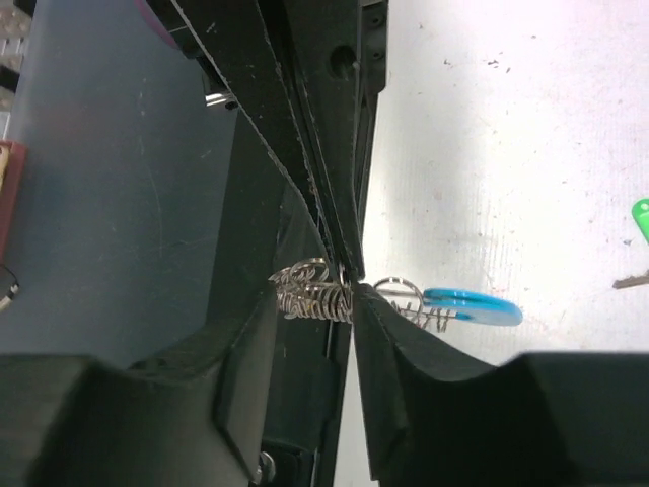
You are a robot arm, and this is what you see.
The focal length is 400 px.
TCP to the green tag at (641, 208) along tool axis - 5.8 in
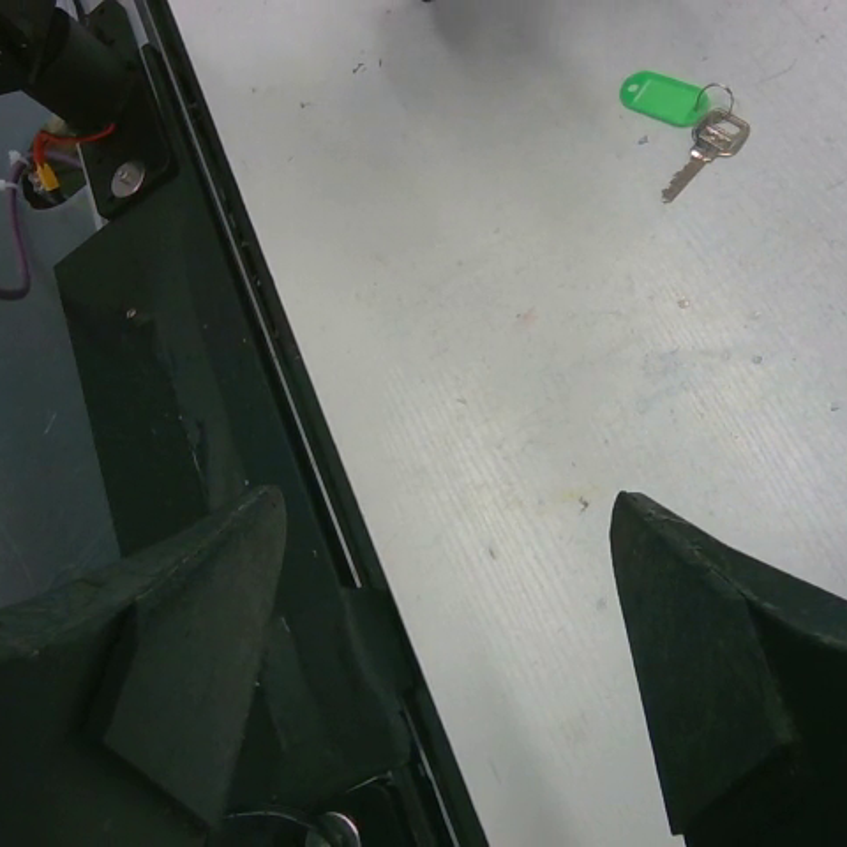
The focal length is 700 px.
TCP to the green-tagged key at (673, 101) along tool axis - 10.7 in
